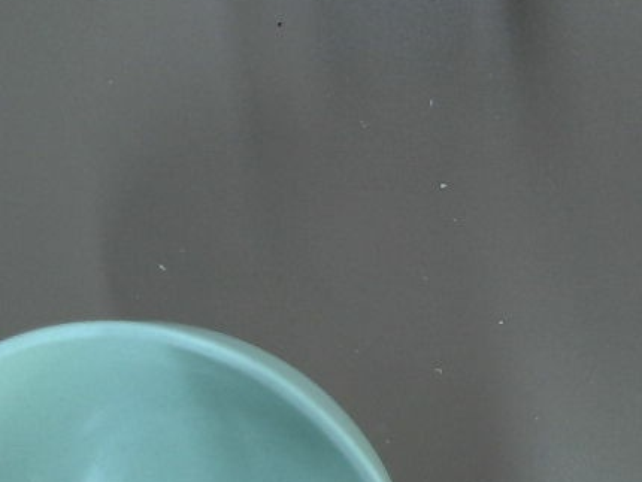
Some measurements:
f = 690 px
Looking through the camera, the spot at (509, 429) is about 29.0 cm away.
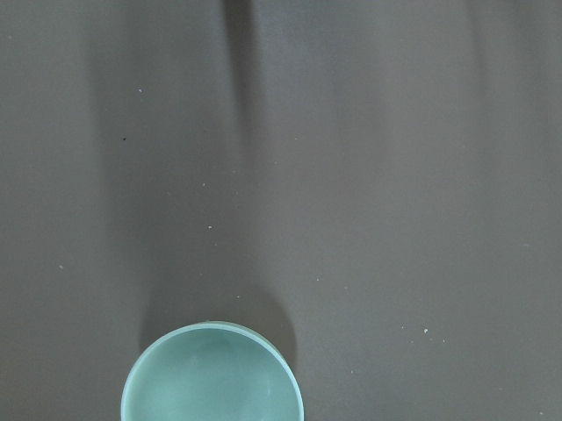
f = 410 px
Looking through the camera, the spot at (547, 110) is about 33.1 cm away.
